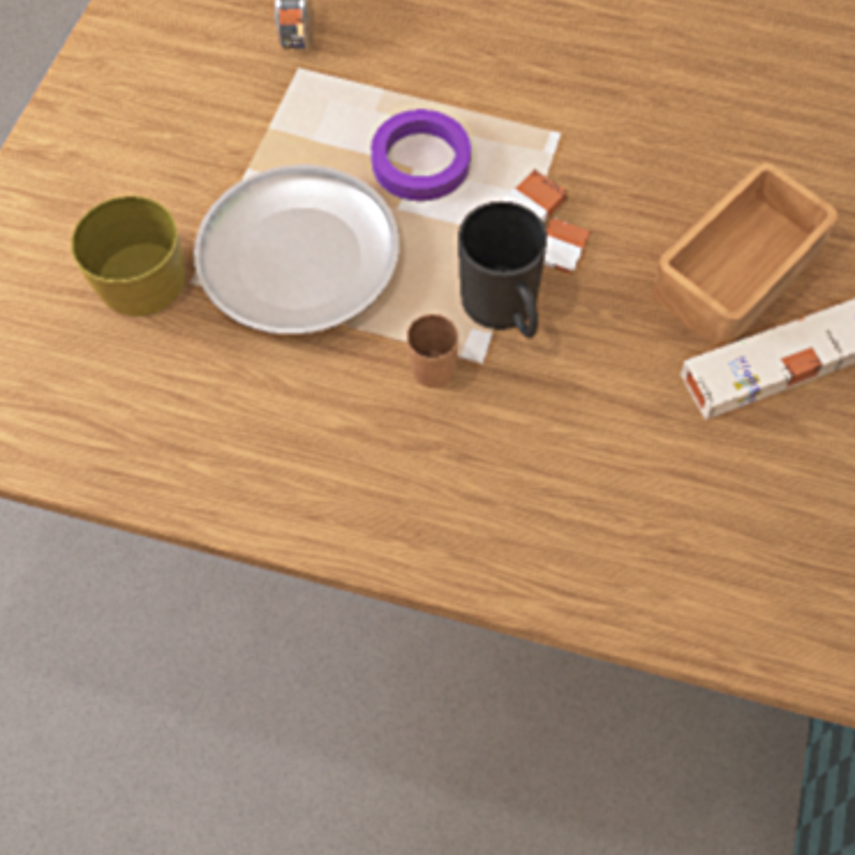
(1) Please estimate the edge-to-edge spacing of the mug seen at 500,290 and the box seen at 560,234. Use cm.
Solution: Approx. 1.9 cm.
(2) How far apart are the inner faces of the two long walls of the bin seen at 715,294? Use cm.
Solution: Approx. 8.3 cm.
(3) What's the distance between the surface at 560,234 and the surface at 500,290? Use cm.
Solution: Approx. 15.4 cm.
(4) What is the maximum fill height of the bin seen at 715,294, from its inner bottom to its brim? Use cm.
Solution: Approx. 5.0 cm.
